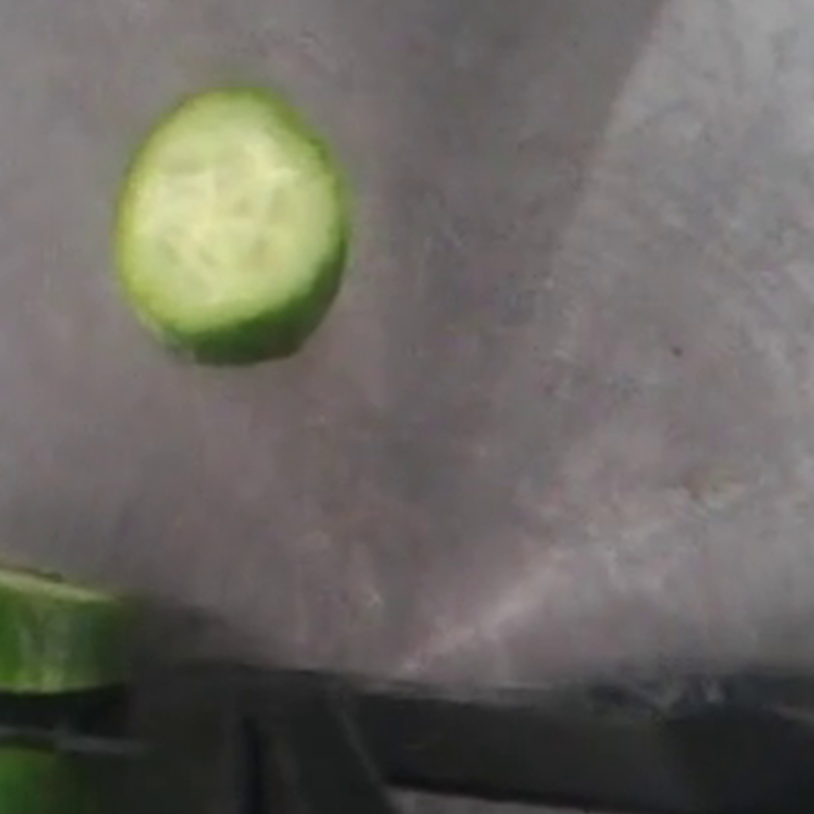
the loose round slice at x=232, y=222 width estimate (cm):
2.2
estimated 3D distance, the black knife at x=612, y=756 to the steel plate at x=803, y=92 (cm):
6.8
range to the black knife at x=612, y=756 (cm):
14.5
